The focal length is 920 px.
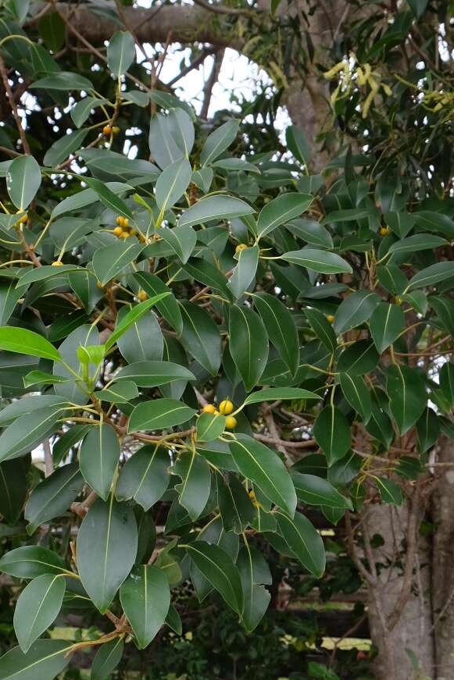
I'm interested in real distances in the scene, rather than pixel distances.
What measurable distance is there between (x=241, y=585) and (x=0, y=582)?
1682 millimetres

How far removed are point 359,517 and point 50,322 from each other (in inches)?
46.4

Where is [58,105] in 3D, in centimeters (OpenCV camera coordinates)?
(-45, -63, 261)

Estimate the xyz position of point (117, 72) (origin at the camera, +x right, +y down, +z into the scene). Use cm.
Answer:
(-21, -52, 189)

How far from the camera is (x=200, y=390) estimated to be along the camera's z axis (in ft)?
5.93

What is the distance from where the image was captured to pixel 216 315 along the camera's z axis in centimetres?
159

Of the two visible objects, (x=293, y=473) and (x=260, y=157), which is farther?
(x=260, y=157)

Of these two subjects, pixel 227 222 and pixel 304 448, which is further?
pixel 304 448

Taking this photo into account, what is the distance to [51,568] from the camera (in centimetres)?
103

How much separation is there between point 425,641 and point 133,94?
5.72 ft

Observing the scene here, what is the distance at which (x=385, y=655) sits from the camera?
2583mm

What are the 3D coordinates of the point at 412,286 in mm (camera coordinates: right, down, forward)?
(323, -91, 1616)

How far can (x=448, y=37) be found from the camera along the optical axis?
249 cm

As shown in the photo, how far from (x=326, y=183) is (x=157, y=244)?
3.98 feet

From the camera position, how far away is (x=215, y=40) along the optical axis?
2988 millimetres

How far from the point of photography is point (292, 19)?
245cm

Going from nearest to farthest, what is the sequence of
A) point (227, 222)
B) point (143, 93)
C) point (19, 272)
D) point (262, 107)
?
point (19, 272) < point (227, 222) < point (143, 93) < point (262, 107)

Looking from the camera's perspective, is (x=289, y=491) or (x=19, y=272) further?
(x=19, y=272)

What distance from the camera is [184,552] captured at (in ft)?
3.78

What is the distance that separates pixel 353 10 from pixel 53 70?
1005 mm

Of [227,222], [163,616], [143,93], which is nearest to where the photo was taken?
[163,616]

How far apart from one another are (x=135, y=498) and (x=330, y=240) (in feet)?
2.33

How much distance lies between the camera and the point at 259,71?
9.45 ft
